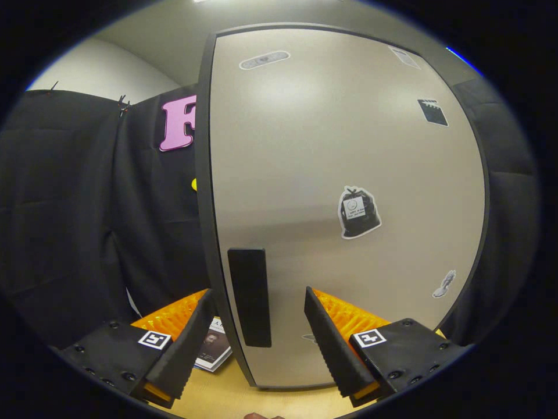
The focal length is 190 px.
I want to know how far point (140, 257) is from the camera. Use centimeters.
About 70.2 cm
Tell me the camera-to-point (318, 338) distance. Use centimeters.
About 9.5 cm
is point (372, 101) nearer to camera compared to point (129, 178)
Yes
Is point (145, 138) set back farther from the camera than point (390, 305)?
Yes
